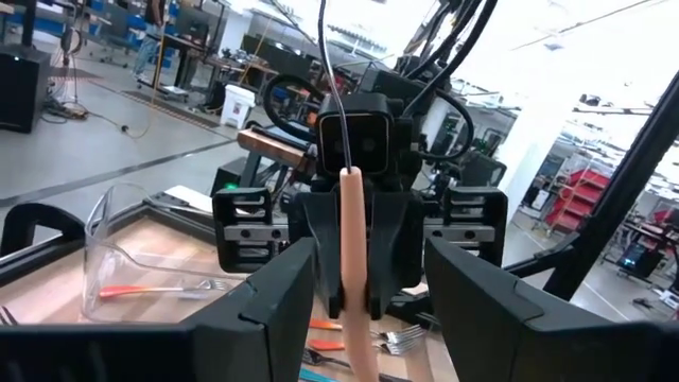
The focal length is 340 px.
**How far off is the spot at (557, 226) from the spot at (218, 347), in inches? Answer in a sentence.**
The distance separating the spot at (218, 347) and the spot at (557, 226) is roughly 244.1 in.

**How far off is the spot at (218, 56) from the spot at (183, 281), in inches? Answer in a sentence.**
The distance separating the spot at (183, 281) and the spot at (218, 56) is roughly 211.2 in.

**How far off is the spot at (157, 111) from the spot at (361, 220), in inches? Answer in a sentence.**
The distance separating the spot at (361, 220) and the spot at (157, 111) is roughly 212.3 in.

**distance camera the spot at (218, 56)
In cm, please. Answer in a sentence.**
The spot at (218, 56) lies at roughly 511.6 cm from the camera.

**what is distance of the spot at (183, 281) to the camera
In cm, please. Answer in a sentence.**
From the viewpoint of this photo, the spot at (183, 281) is 48.9 cm away.

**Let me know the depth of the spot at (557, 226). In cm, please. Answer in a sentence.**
The spot at (557, 226) sits 524.5 cm from the camera.

